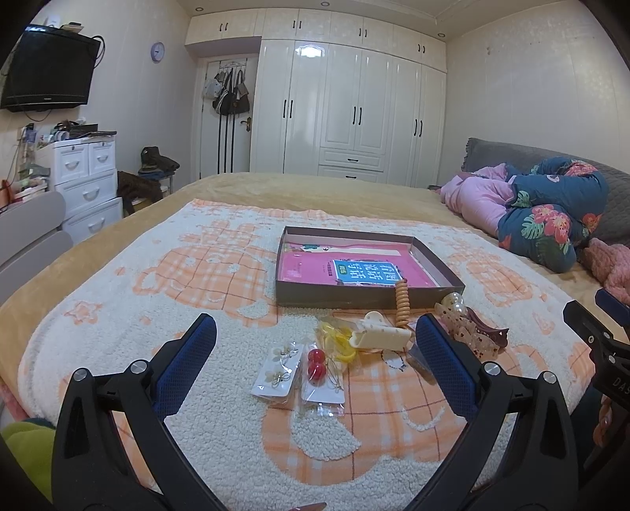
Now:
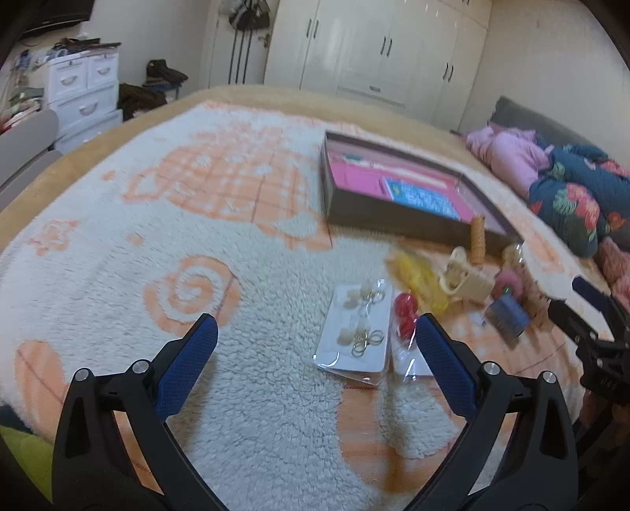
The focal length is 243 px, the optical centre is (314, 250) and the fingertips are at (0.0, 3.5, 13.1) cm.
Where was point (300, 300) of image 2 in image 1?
[247, 357]
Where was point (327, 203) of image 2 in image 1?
[276, 291]
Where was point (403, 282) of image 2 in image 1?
[320, 342]
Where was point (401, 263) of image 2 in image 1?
[323, 330]
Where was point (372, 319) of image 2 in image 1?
[287, 366]
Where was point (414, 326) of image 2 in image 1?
[321, 370]
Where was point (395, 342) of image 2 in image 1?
[305, 380]
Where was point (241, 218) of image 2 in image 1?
[215, 307]
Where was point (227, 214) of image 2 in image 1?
[206, 303]
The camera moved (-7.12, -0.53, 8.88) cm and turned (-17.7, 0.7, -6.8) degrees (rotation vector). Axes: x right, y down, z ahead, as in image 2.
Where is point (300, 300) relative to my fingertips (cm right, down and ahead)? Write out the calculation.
Same point in image 1: (247, 357)
Lens distortion: too large to triangulate
Depth ≈ 16.0 cm
Right of the camera = (x - centre x) · depth / focal length = (300 - 314) · 16.0 / 243 = -0.9 cm
Down from the camera = (y - centre y) · depth / focal length = (300 - 250) · 16.0 / 243 = 3.3 cm
From the fingertips = (right, down, depth) - fingertips = (-0.9, 3.3, 16.0) - (0.0, 3.5, 13.1) = (-0.9, -0.2, 2.9) cm
Between the fingers? no
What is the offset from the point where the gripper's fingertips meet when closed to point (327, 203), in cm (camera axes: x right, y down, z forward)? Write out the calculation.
Same point in image 1: (276, 291)
Lens distortion: small
Without the rotation = (276, 291) rotated by (17.7, -0.7, 6.8) degrees = (273, 210)
Disparity in x = 273 - 327 = -54 px
Pixels from centre = 273 - 314 = -41 px
Depth = (focal length · move right - pixels from centre · move ahead) / disparity = (243 · (-7.12) - (-41) · 8.88) / (-54) = (-1730.16 - (-364.08)) / (-54) = -1366.08 / (-54) = 25.3 cm
Right of the camera = (x - centre x) · depth / focal length = (327 - 314) · 25.3 / 243 = 1.4 cm
Down from the camera = (y - centre y) · depth / focal length = (203 - 250) · 25.3 / 243 = -4.9 cm
From the fingertips = (right, down, depth) - fingertips = (1.4, -4.9, 25.3) - (0.0, 3.5, 13.1) = (1.4, -8.4, 12.2) cm
Between the fingers? no
